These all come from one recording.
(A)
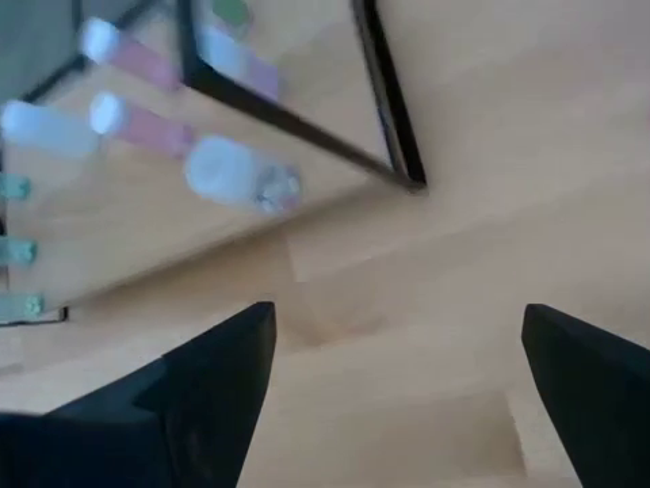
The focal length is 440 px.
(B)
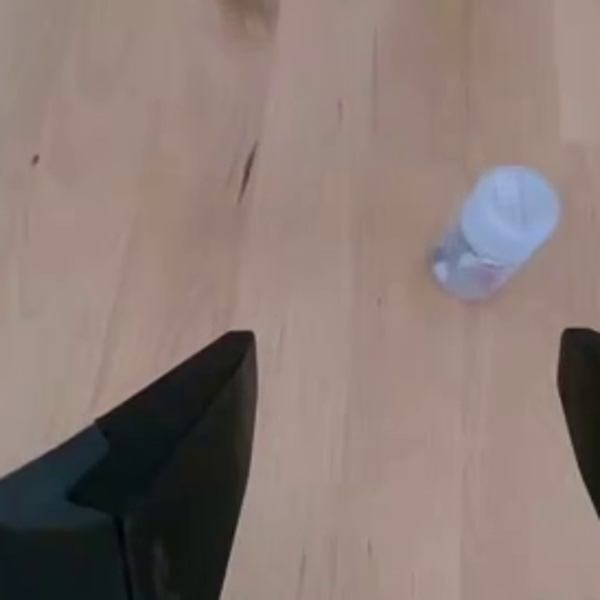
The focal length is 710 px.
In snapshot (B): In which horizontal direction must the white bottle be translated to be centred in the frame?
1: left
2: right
1
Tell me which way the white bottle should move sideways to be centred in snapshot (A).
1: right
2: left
1
